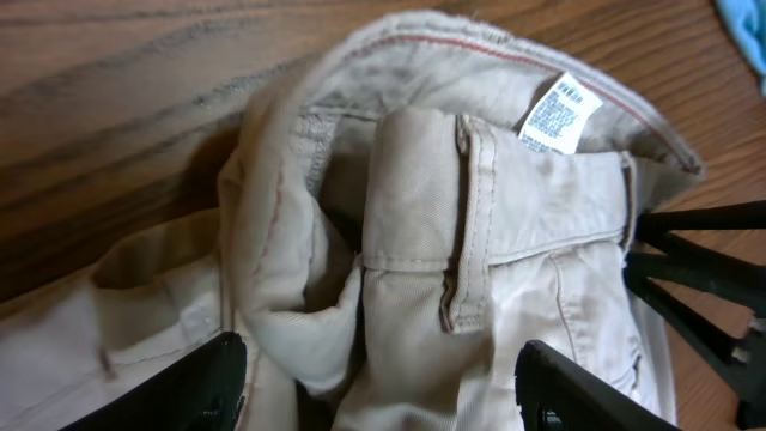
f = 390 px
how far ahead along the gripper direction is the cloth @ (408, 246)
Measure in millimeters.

About 13 mm along the axis.

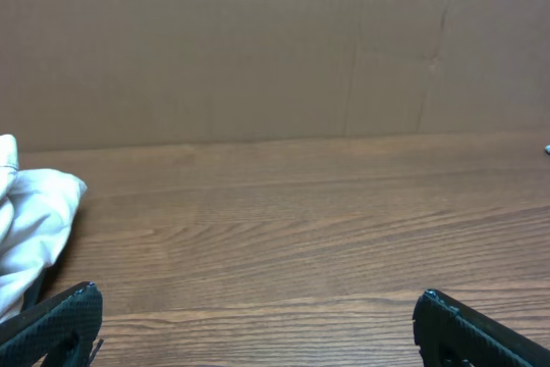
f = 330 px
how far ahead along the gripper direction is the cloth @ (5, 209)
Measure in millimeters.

About 181 mm along the axis.

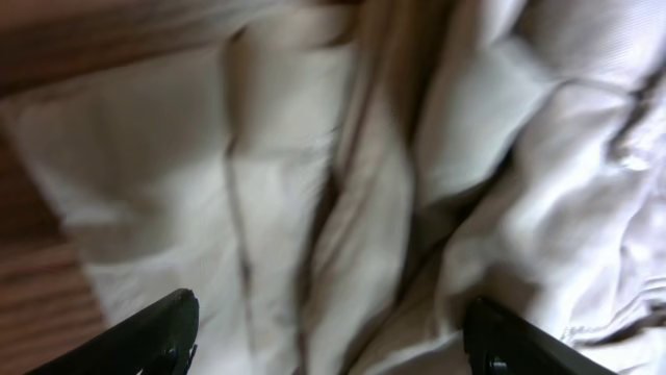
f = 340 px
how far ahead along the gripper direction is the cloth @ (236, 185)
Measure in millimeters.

About 33 mm along the axis.

